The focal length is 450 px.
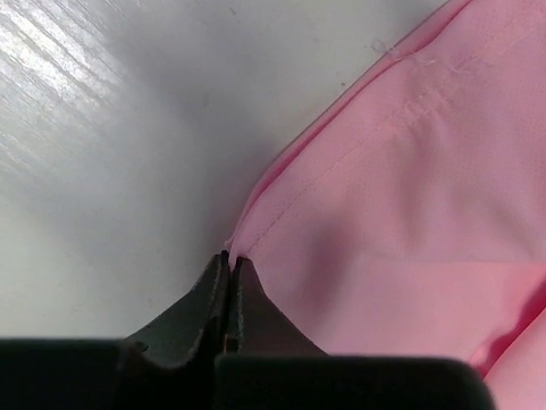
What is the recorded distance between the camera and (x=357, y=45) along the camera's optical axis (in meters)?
0.133

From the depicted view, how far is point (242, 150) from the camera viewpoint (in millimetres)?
142

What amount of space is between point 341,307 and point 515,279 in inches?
2.96

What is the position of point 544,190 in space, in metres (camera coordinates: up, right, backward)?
(0.005, 0.094, -0.157)

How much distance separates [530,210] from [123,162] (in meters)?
0.140

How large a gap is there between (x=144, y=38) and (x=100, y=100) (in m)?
0.022

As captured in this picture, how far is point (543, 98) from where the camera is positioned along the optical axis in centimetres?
14.6

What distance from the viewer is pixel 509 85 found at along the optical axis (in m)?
0.142

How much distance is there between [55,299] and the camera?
15.5 centimetres

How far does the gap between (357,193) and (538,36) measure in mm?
71

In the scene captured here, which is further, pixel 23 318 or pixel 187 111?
pixel 23 318

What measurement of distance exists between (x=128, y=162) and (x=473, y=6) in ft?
0.368

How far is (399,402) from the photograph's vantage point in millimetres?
31

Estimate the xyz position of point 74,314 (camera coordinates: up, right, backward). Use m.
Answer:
(-0.040, -0.073, -0.160)

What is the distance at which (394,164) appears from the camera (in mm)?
150

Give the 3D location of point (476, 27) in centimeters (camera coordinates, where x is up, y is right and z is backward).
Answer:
(5.2, 6.0, -13.4)

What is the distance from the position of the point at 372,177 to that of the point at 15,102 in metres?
0.112

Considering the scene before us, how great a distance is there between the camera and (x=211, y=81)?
0.426 feet

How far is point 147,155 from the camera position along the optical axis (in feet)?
0.448

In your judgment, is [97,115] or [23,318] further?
[23,318]

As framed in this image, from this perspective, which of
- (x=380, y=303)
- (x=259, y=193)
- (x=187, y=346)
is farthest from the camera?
(x=380, y=303)

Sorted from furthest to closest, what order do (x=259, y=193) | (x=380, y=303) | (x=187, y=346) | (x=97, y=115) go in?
(x=380, y=303), (x=259, y=193), (x=97, y=115), (x=187, y=346)

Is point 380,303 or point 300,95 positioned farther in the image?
point 380,303
